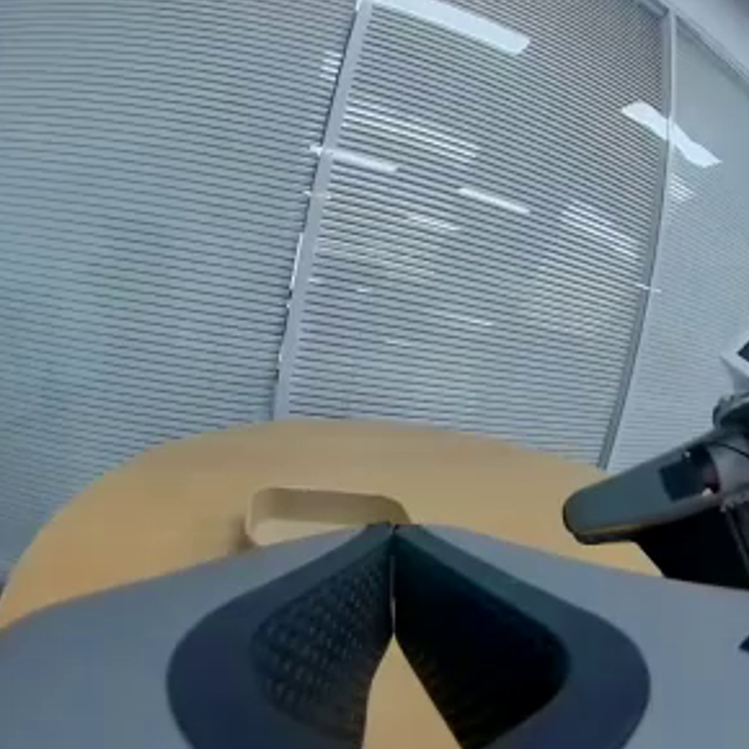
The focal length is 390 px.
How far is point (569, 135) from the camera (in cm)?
113.9
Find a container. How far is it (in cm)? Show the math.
Pixel: (326, 517)
Opposite edges: (246, 518), (389, 497)
Span in pixels = sqrt((389 - 246)^2 + (518 - 497)^2) = 145 px
True span ≈ 17.6 cm
Distance from the camera = focal length * true span / span in pixels = 390 * 17.6 / 145 = 47.3 cm
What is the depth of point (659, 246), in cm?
128.6
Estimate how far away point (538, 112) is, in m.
1.099
